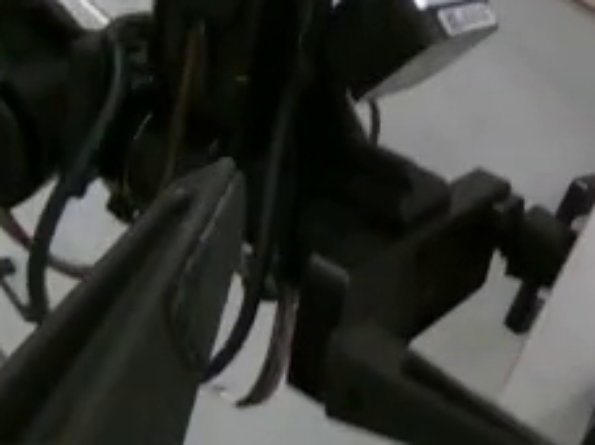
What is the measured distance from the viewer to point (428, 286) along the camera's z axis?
300 millimetres

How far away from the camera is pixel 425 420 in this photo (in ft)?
0.81

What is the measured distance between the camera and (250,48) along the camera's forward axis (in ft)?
0.91

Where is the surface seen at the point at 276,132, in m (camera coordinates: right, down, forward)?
(-0.006, -0.029, 0.287)

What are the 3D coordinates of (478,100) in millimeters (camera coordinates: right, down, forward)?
(106, -72, 496)

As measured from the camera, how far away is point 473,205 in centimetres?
30.7

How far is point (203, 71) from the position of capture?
0.29 m

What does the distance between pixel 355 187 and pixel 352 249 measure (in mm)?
25

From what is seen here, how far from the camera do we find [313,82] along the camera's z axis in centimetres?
28.2

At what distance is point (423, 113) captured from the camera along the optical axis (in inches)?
21.00

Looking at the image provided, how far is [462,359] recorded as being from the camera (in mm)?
518

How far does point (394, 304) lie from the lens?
0.934ft

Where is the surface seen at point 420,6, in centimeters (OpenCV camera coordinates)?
(3.6, -6.3, 24.8)
